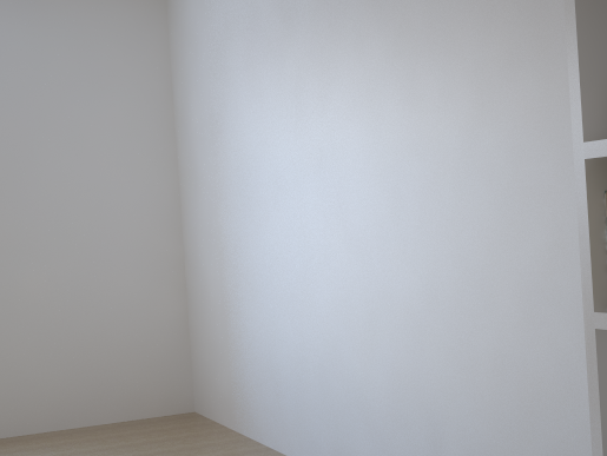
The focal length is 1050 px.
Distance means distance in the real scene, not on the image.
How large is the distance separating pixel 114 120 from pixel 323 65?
2.33 meters

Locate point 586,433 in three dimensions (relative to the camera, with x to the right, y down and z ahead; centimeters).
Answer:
(84, 61, 314)

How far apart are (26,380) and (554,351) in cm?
398

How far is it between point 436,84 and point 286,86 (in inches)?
54.0

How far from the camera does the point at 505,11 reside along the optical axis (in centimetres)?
338

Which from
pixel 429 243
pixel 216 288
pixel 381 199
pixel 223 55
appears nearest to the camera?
pixel 429 243

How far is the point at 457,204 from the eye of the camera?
371 centimetres

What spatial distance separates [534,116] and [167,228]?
3800 millimetres

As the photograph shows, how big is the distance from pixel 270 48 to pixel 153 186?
1.80 m

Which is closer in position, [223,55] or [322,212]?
[322,212]

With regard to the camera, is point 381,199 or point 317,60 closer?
point 381,199

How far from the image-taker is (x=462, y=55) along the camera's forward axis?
3623 millimetres

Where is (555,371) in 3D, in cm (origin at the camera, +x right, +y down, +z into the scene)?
(78, 45, 326)

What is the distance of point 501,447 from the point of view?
3559 mm

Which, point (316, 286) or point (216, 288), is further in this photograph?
point (216, 288)

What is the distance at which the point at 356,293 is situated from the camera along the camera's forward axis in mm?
4493

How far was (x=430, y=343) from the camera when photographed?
3.95 m

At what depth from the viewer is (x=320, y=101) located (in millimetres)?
4703

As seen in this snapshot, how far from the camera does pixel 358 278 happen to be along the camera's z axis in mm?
4462

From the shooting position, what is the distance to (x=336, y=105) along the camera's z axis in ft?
14.9

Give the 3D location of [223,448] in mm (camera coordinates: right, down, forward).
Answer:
(-433, 1189, 5613)

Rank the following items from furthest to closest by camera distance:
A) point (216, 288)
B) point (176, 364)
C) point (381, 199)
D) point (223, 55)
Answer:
point (176, 364), point (216, 288), point (223, 55), point (381, 199)

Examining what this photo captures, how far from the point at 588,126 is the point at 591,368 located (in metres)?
0.58
